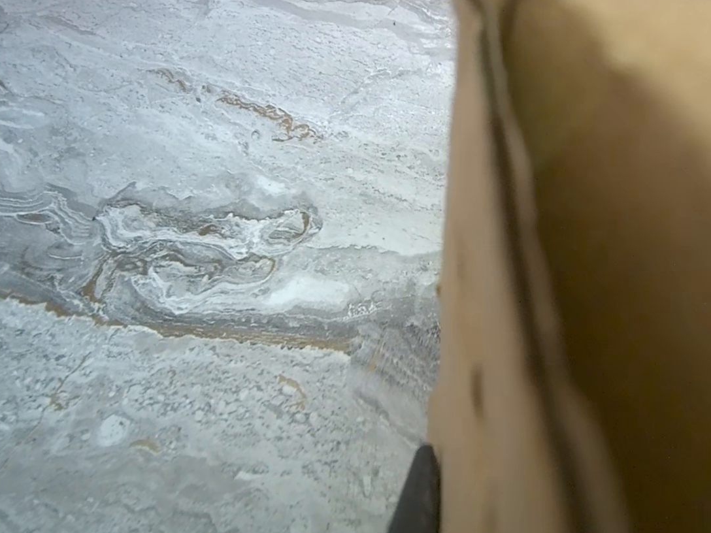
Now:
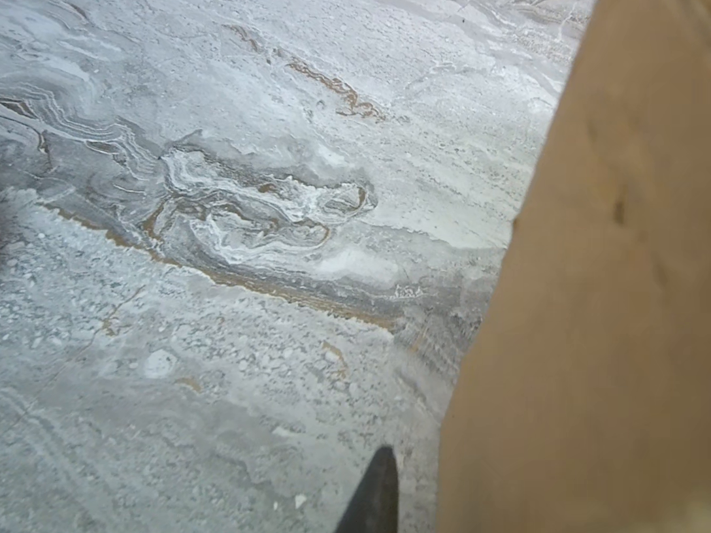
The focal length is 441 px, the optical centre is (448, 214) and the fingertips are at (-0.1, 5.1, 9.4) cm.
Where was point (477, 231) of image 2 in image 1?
[426, 235]
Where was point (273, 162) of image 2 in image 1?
[212, 202]
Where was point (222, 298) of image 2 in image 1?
[171, 350]
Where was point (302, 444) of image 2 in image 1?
[266, 484]
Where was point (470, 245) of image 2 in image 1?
[420, 250]
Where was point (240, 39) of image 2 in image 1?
[167, 82]
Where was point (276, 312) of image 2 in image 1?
[228, 355]
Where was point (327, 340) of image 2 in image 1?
[283, 374]
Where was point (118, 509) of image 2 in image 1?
out of view
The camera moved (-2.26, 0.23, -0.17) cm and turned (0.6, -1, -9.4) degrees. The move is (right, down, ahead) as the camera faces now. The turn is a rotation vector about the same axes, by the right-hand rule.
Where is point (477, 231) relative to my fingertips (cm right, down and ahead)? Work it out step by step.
In image 1: (426, 235)
Lens distortion: small
Without the rotation = (426, 235) rotated by (-0.6, 1, 9.4) degrees = (430, 236)
Disparity in x = 430 - 477 = -47 px
Pixels from centre = 430 - 448 = -18 px
Depth = (focal length * move right - pixels from centre * move ahead) / disparity = (441 * (-2.26) - (-18) * (-0.17)) / (-47) = (-996.66 - 3.06) / (-47) = -999.72 / (-47) = 21.3 cm
Right of the camera = (x - centre x) * depth / focal length = (477 - 448) * 21.3 / 441 = 1.4 cm
Down from the camera = (y - centre y) * depth / focal length = (231 - 214) * 21.3 / 441 = 0.8 cm
From the fingertips = (right, down, depth) - fingertips = (1.4, 0.8, 21.3) - (-0.1, 5.1, 9.4) = (1.5, -4.3, 11.9) cm
Between the fingers? no
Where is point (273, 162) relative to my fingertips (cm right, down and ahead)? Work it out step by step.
In image 1: (212, 202)
Lens distortion: small
Without the rotation = (212, 202) rotated by (-0.6, 1, 9.4) degrees = (227, 169)
Disparity in x = 227 - 273 = -46 px
Pixels from centre = 227 - 448 = -221 px
Depth = (focal length * move right - pixels from centre * move ahead) / disparity = (441 * (-2.26) - (-221) * (-0.17)) / (-46) = (-996.66 - 37.57) / (-46) = -1034.23 / (-46) = 22.5 cm
Right of the camera = (x - centre x) * depth / focal length = (273 - 448) * 22.5 / 441 = -8.9 cm
Down from the camera = (y - centre y) * depth / focal length = (162 - 214) * 22.5 / 441 = -2.7 cm
From the fingertips = (right, down, depth) - fingertips = (-8.9, -2.7, 22.5) - (-0.1, 5.1, 9.4) = (-8.8, -7.8, 13.1) cm
Between the fingers? no
